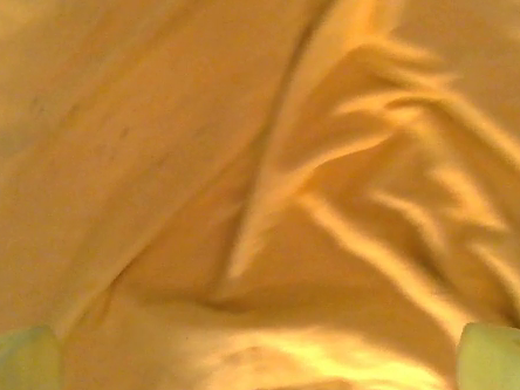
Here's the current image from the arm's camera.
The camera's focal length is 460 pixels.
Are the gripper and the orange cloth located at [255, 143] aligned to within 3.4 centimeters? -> yes
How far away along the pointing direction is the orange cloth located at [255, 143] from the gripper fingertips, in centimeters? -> 15.7 centimeters
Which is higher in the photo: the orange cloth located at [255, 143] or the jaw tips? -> the orange cloth located at [255, 143]
